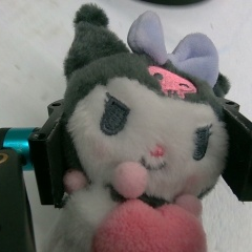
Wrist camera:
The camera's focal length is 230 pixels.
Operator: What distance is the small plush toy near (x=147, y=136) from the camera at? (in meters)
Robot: ~0.075 m
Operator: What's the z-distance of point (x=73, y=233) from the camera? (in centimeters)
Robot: ~6.7 cm
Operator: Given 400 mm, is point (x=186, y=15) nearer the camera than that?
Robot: Yes
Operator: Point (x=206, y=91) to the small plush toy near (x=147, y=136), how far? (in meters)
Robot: ~0.035 m
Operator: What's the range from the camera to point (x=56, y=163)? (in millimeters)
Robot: ~80 mm
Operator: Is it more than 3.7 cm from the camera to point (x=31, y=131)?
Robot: Yes
